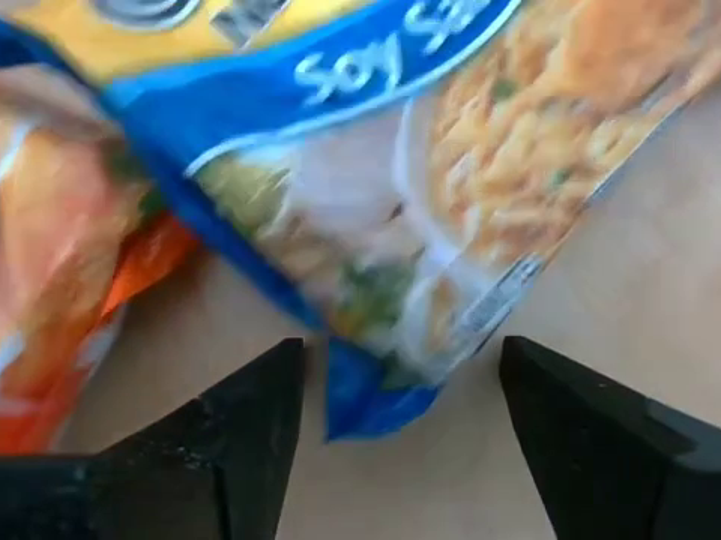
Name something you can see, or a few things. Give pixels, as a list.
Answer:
- yellow-blue packet (368, 195)

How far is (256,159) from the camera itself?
0.265 feet

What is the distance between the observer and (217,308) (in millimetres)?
108

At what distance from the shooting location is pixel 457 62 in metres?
0.088

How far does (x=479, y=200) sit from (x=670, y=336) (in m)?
0.062

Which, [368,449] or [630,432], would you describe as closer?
[630,432]

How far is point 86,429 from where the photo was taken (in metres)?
0.104

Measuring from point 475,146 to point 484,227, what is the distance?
15 millimetres

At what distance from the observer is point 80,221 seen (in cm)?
8.5

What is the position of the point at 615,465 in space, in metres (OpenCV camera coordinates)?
(0.035, 0.027, 0.067)

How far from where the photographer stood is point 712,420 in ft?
0.356

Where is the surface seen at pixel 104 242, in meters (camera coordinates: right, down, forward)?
(-0.047, -0.005, 0.088)

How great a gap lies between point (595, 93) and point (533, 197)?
24 mm

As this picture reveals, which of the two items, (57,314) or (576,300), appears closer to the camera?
(57,314)

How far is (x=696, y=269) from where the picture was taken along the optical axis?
0.115 metres

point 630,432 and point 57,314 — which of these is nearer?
point 630,432

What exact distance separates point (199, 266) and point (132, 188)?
1.01 inches

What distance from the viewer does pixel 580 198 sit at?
91mm
